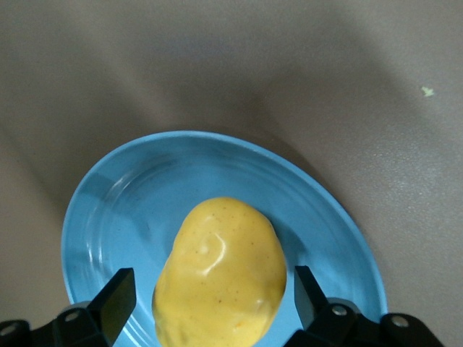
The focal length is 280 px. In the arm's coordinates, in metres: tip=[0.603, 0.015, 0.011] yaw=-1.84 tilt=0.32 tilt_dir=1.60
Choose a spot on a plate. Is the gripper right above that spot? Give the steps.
Plate: pixel (131, 204)
Going straight down, the gripper lands at: (214, 276)
Gap right in the picture ≈ -0.058 m
Gap up in the picture ≈ 0.038 m
Picture right, in the arm's axes = (cos(yaw), sin(yaw)) = (cos(-1.84), sin(-1.84)) = (-0.266, -0.964)
Picture up, in the arm's axes = (-sin(yaw), cos(yaw)) = (0.964, -0.266)
Move = gap right × picture right + gap up × picture up = -0.058 × (-0.266, -0.964) + 0.038 × (0.964, -0.266) = (0.052, 0.046) m
New position = tip + move = (0.603, 0.015) + (0.052, 0.046) = (0.655, 0.061) m
Distance to move = √(0.052² + 0.046²) = 0.069 m
Lined up (within 0.02 m)? 0.069 ≥ 0.02, so no
